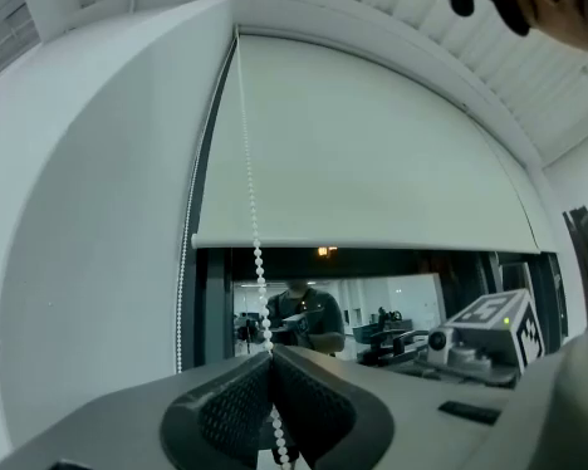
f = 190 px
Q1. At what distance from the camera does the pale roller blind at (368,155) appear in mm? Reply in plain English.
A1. Approximately 420 mm.

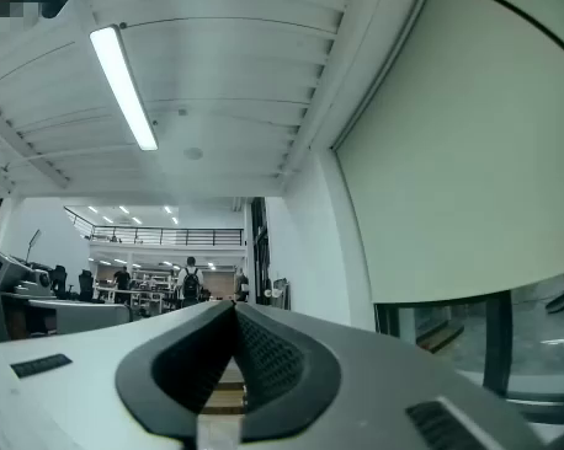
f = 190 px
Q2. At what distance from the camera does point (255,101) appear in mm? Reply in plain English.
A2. Approximately 1483 mm.

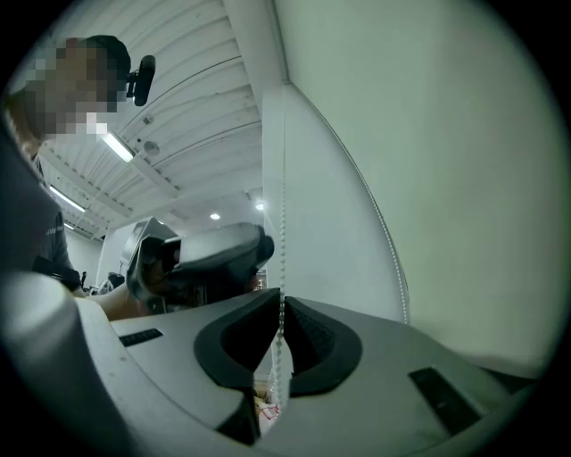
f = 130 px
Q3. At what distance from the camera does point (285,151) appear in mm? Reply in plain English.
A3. Approximately 349 mm.

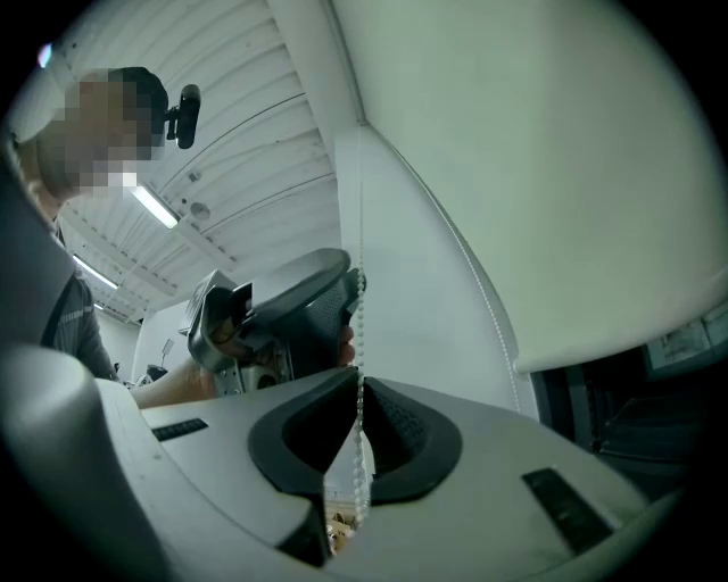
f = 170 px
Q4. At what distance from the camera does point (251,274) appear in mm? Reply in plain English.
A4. Approximately 2030 mm.

